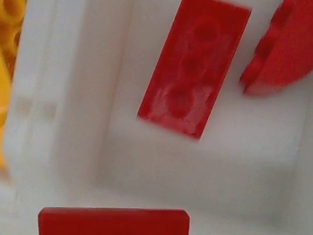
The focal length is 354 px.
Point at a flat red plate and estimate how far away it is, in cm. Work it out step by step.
Position in the image: (193, 64)
Edges: (168, 128), (219, 0)
Size in pixels = sqrt((219 - 168)^2 + (128 - 0)^2) = 138 px
Real size ≈ 6.2 cm
Depth = focal length * real size / size in pixels = 354 * 6.2 / 138 = 15.9 cm
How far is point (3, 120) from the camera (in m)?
0.188
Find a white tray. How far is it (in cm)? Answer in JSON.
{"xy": [58, 83], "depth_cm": 12.0}
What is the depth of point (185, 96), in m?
0.162
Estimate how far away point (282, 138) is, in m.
0.177
